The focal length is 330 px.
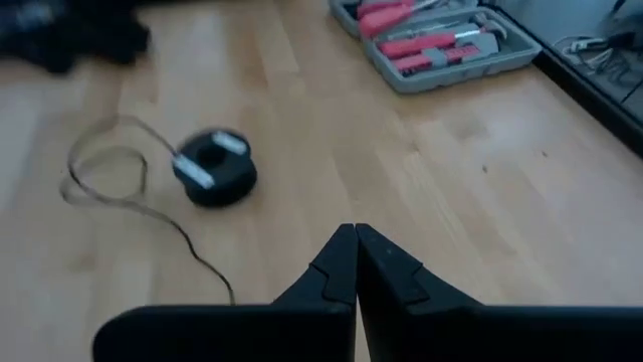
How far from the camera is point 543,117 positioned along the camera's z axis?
36.2 centimetres

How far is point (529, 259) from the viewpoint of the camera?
10.30 inches

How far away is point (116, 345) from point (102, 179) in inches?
12.97

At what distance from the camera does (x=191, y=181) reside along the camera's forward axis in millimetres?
262

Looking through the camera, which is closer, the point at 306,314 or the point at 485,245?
the point at 306,314

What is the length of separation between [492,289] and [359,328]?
10.8 cm

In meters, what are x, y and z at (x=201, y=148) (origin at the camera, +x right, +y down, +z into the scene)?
(-0.106, -0.029, 0.281)

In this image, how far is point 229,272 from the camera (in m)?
0.254

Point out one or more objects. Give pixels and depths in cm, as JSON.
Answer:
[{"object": "puck", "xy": [213, 167], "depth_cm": 27.2}]

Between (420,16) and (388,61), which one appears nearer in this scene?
(388,61)

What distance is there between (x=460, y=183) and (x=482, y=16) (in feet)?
0.944

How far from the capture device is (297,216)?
0.284 meters

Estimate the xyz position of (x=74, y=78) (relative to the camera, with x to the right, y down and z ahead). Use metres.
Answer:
(-0.308, -0.126, 0.398)

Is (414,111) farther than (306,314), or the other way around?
(414,111)

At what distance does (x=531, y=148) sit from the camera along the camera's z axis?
0.334 meters

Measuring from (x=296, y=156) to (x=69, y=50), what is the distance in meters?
0.343

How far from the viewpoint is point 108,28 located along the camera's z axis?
1.408 feet

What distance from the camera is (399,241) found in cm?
27.1
